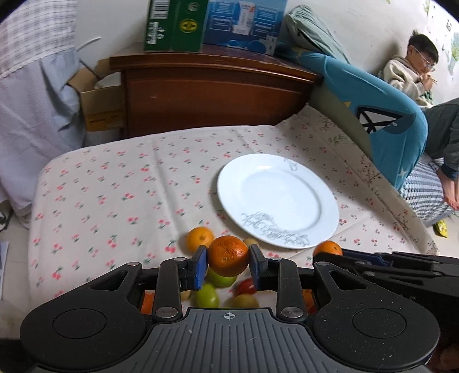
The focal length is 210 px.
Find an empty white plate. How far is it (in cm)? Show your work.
Location: (322, 185)
Edge pixels: (218, 174), (337, 227)
Apparent span = sqrt((337 - 218)**2 + (227 - 174)**2) = 130 px
Actual span ~ 20.6 cm
Depth = focal length * actual span / apparent span = 210 * 20.6 / 130 = 33.3 cm
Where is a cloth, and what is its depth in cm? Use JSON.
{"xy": [162, 200], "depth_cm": 29.7}
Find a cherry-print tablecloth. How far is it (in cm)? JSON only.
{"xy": [115, 186], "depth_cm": 29.8}
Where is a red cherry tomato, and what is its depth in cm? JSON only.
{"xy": [245, 287], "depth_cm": 21.6}
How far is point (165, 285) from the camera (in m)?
0.076
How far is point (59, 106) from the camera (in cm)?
38.9
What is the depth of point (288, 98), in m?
0.485
